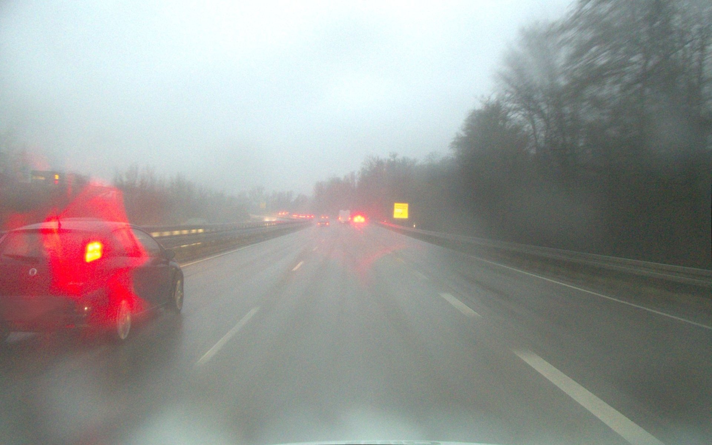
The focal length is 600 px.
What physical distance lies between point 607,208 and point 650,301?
1450cm

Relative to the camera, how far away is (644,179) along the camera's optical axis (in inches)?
810

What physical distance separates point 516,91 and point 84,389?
981 inches

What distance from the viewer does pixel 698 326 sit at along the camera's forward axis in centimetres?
946

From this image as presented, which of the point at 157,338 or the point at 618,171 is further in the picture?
the point at 618,171

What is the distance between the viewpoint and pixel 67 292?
5.64 m

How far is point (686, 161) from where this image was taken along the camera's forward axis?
19.4m

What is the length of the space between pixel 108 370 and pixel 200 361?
3.05ft

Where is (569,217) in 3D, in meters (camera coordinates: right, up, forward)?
(10.08, 0.05, 29.05)

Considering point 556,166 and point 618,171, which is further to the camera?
point 556,166

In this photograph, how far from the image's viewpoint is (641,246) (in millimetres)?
24728

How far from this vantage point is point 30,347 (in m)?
5.33

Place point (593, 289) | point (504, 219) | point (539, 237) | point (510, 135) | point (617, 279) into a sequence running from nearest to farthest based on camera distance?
point (593, 289)
point (617, 279)
point (539, 237)
point (510, 135)
point (504, 219)

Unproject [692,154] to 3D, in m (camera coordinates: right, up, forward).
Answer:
(10.43, 1.94, 18.86)

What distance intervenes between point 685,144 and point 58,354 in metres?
17.9

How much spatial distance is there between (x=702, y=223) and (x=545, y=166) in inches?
434

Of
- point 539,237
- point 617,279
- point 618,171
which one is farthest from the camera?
point 539,237

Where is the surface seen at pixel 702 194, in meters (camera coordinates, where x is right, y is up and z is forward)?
(10.87, 0.74, 19.12)

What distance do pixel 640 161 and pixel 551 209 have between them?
9.29 m

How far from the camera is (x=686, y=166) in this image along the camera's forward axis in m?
19.3

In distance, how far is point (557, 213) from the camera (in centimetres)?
2932

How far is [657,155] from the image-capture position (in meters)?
19.5

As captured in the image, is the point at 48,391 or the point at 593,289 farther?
the point at 593,289
